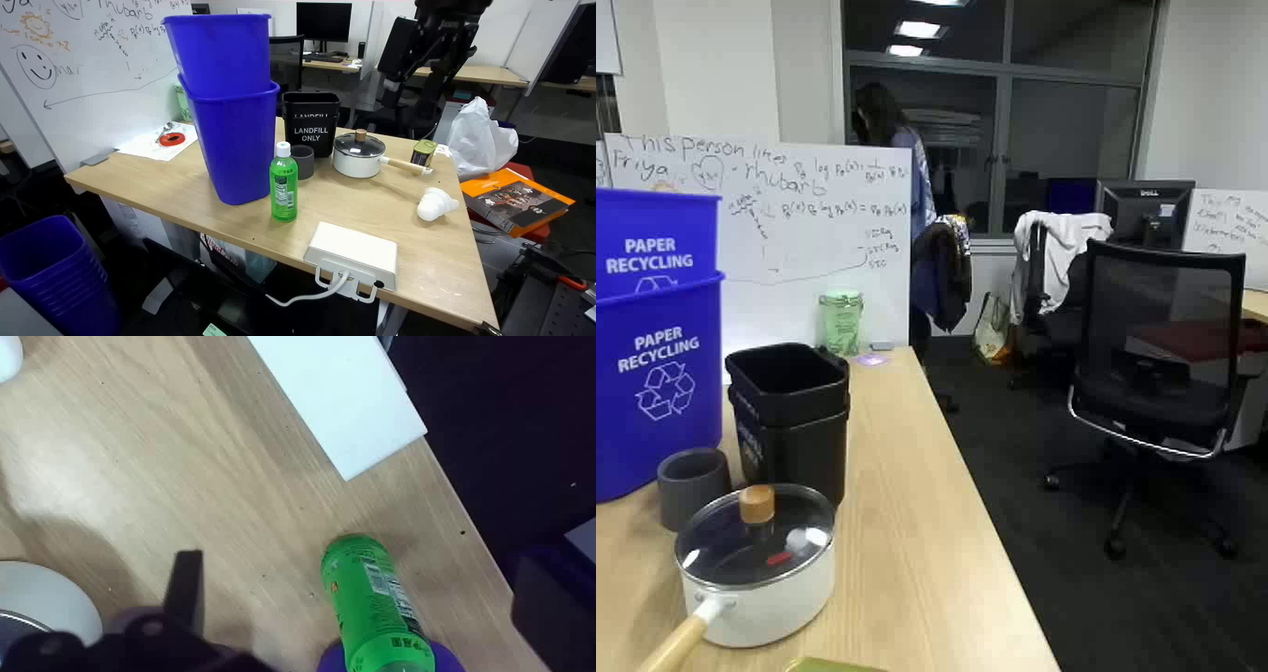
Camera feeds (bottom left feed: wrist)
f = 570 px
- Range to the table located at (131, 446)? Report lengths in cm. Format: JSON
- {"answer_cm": 49.4}
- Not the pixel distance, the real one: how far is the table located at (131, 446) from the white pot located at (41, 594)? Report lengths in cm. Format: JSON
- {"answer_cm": 15.3}
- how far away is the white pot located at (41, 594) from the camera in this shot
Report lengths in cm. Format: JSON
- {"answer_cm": 49.0}
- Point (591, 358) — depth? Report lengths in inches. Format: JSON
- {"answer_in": 54.9}
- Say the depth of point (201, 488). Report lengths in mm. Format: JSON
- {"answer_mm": 520}
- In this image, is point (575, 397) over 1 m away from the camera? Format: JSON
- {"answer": true}
